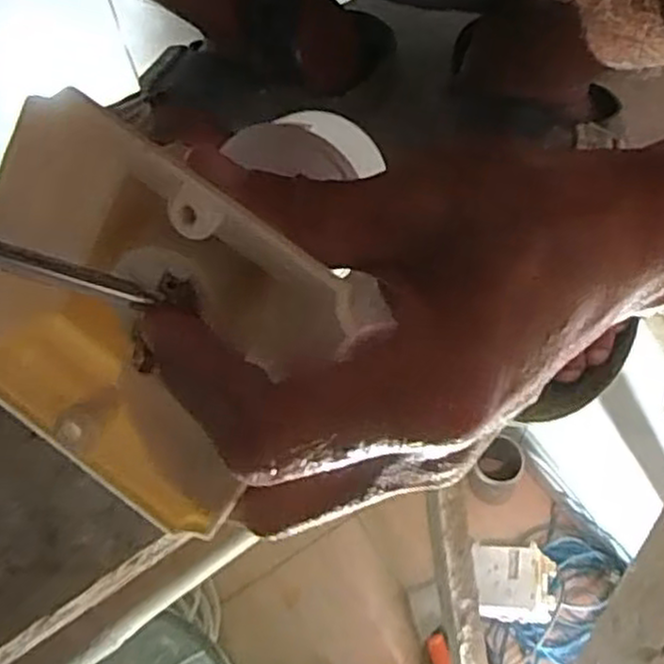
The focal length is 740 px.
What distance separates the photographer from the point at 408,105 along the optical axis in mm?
446

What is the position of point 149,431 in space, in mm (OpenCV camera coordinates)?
(-47, 24, 200)

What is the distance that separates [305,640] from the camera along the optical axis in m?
1.71

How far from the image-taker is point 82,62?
36.79 inches

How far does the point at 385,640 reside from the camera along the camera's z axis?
171.1 centimetres

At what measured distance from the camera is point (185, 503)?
0.20 metres

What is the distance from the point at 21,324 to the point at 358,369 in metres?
0.10

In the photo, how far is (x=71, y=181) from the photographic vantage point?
17.6cm

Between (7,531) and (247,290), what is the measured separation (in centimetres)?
21.1

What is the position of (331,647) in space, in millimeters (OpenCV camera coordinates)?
(1, 652, 1707)

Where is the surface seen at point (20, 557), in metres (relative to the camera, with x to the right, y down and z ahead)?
(-0.124, 0.086, 0.316)

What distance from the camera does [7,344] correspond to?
20.0cm

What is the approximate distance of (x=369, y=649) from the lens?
1706 mm

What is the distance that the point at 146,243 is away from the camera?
18.1 centimetres
